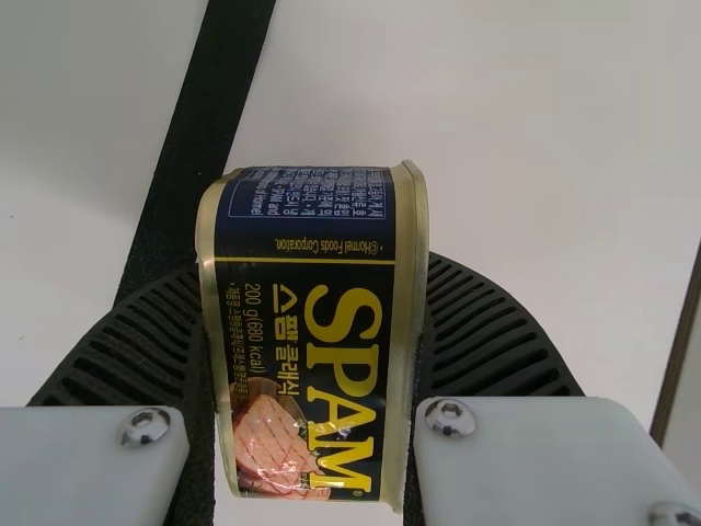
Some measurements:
<question>Estimate depth: pixel (27,464). In centimeters, please. Roughly is fine. Say it as you would aloud.</question>
<answer>six centimetres</answer>
<question>Estimate depth: the can seen at (317,361). In centimeters, please. Roughly is fine. Say it as you would aloud.</question>
<answer>nine centimetres</answer>
<question>Estimate depth: the black strip seen at (204,141). In centimeters, please. Roughly is fine. Say it as you would aloud.</question>
<answer>seventeen centimetres</answer>
<question>Estimate depth: pixel (595,176). In centimeters, please. Roughly is fine. Say it as you would aloud.</question>
<answer>twenty-three centimetres</answer>
<question>Estimate depth: pixel (365,44). In centimeters, please. Roughly is fine. Say it as you would aloud.</question>
<answer>nineteen centimetres</answer>
<question>Estimate depth: pixel (463,373). In centimeters, please. Roughly is fine. Say it as you would aloud.</question>
<answer>eight centimetres</answer>
<question>Tell me the distance between the camera and pixel (114,244). In centimeters, please. Roughly is fine. Say it as you would aloud.</question>
<answer>sixteen centimetres</answer>
